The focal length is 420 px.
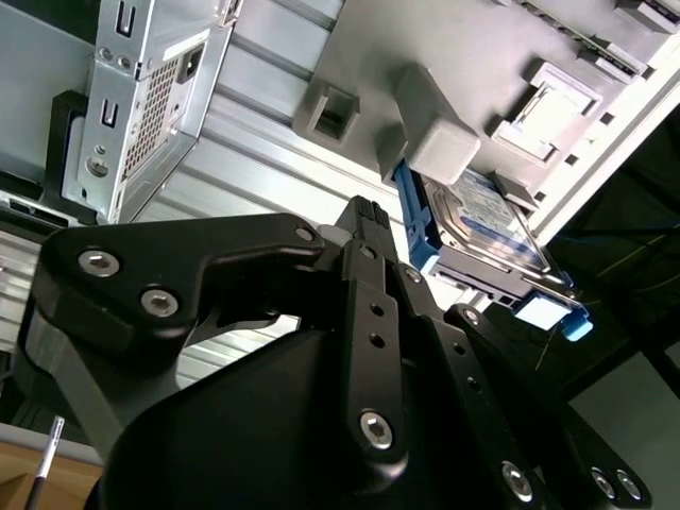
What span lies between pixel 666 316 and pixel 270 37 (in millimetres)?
1787

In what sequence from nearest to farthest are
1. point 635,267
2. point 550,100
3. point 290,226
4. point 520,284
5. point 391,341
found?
1. point 391,341
2. point 290,226
3. point 520,284
4. point 550,100
5. point 635,267

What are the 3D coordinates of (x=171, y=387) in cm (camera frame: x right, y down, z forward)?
(-2.9, 2.3, 7.2)

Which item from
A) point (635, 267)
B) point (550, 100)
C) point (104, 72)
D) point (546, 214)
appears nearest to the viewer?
point (104, 72)

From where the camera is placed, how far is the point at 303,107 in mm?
334

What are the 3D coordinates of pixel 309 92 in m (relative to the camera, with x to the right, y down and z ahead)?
(-0.023, -0.125, 0.327)

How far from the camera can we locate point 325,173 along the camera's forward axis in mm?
371

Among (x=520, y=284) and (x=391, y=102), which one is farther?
(x=391, y=102)

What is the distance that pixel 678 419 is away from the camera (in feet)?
4.704

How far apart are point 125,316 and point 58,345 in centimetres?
1.6

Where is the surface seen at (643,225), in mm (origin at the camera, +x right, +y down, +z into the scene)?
(956, -85, 1305)

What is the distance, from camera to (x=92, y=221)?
0.202 meters

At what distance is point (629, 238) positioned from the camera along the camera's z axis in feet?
4.445

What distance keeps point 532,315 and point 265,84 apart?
0.834 ft

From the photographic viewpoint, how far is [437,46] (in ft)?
1.000

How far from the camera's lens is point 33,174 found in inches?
7.87

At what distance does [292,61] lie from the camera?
31.7 cm

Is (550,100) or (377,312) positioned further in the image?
(550,100)

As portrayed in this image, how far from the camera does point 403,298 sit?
117 millimetres

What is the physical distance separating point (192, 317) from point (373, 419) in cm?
3.5

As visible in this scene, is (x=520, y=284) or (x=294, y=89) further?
(x=294, y=89)

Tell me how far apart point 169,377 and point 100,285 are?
0.77 inches

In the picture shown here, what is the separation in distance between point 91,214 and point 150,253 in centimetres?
14.5
